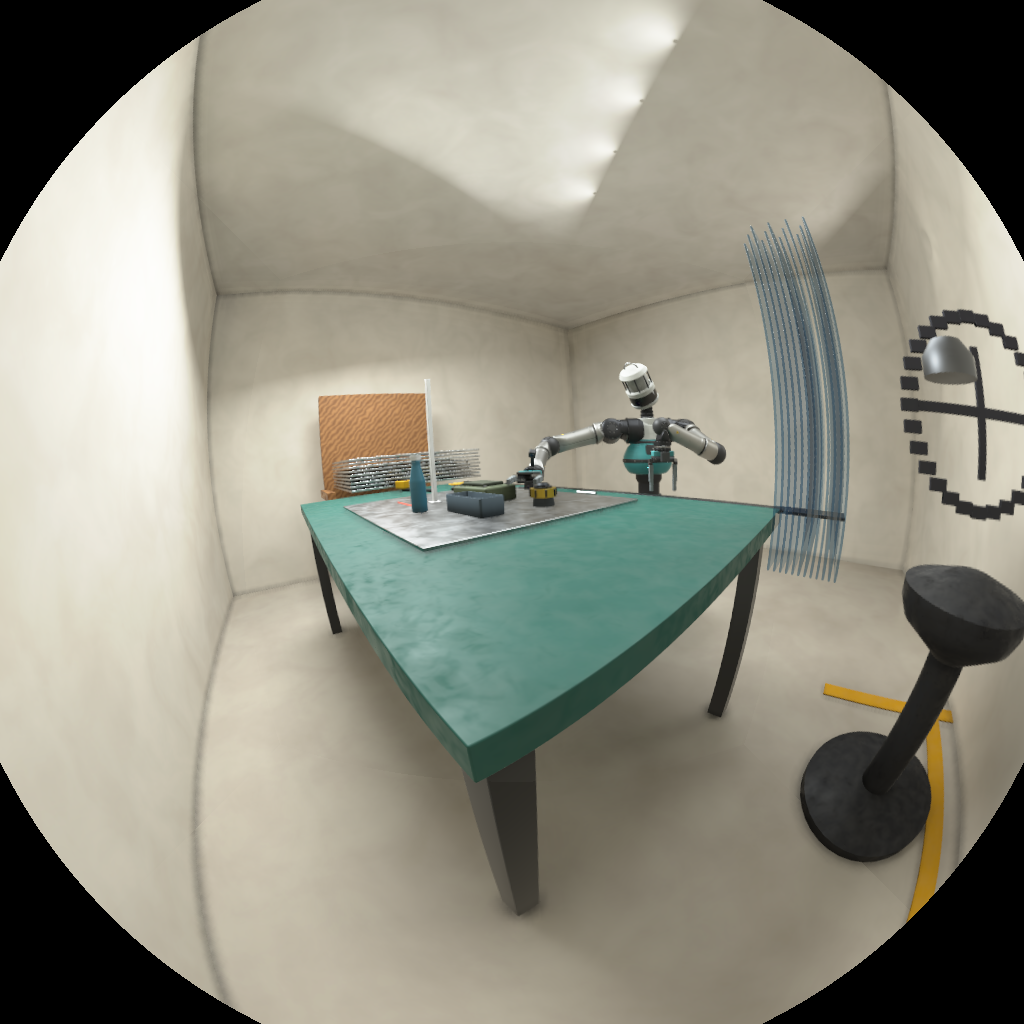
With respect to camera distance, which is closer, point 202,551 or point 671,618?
point 671,618

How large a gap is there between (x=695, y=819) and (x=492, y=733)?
0.91 m

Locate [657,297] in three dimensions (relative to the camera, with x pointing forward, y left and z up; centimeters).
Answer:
(289.8, -152.9, 225.5)

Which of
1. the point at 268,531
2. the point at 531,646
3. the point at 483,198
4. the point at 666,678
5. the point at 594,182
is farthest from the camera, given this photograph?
the point at 268,531

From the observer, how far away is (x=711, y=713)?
0.95 meters

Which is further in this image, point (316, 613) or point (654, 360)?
point (654, 360)

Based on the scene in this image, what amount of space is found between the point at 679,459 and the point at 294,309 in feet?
12.92

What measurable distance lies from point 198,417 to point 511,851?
2.80 meters

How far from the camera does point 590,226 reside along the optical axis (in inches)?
69.94

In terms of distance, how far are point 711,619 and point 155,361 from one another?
3.08 m

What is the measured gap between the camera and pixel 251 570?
223.6 cm

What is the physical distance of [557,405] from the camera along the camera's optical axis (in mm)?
4107

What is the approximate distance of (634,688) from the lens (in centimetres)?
118.9

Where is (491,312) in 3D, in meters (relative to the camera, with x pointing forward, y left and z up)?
(3.371, 0.228, 2.216)

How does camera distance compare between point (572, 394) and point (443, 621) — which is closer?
point (443, 621)

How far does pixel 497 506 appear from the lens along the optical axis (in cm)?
91.8

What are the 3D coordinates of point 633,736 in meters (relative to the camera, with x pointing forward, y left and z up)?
(0.935, -0.409, -0.755)

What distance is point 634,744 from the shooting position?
2.944 feet

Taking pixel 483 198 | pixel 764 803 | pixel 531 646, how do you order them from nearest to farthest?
1. pixel 531 646
2. pixel 764 803
3. pixel 483 198

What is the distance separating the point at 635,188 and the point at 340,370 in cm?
262.8

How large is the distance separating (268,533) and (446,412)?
6.519 ft

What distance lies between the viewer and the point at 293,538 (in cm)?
245.6

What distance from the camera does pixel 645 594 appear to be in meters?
0.40
